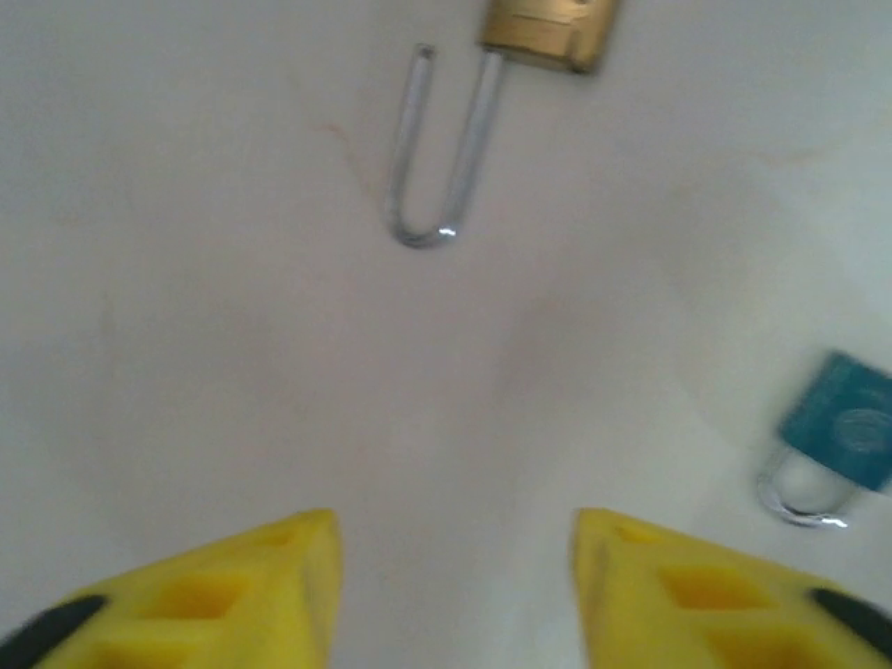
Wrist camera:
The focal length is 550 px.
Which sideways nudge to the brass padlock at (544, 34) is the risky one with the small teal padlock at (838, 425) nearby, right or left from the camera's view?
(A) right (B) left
(A)
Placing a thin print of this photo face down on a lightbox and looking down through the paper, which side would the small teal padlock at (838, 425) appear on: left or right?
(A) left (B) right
(A)
